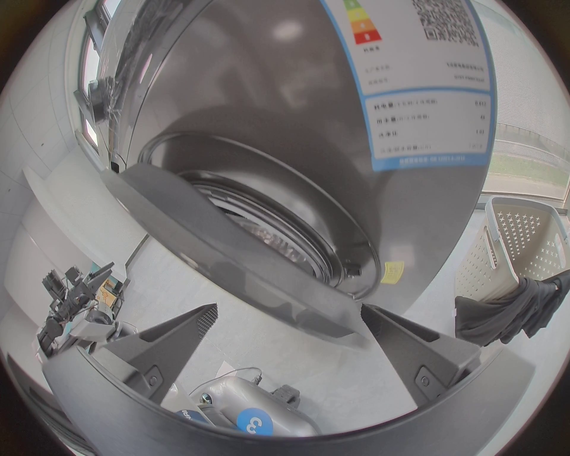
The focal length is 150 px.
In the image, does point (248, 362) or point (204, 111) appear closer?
point (204, 111)

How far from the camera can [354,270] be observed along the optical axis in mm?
166

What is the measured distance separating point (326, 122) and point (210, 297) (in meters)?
1.066

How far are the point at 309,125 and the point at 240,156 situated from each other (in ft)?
0.178

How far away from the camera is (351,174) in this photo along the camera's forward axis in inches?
3.04

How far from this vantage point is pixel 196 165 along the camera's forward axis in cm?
12.6

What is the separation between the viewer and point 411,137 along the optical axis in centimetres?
4.9

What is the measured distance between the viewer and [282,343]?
533 mm

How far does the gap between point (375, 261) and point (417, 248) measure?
0.042m

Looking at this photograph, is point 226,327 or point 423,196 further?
point 226,327

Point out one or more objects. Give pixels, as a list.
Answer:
- white laundry basket [523,238]

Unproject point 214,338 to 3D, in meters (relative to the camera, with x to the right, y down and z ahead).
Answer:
(-0.374, 0.580, 0.659)

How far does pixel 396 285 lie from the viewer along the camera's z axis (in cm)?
15.0

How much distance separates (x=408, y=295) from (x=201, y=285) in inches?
45.79

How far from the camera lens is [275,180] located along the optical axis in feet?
0.348

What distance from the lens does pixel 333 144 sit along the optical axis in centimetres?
6.8

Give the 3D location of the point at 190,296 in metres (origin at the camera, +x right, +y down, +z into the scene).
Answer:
(-0.678, 0.491, 0.943)

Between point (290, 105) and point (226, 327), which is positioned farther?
point (226, 327)
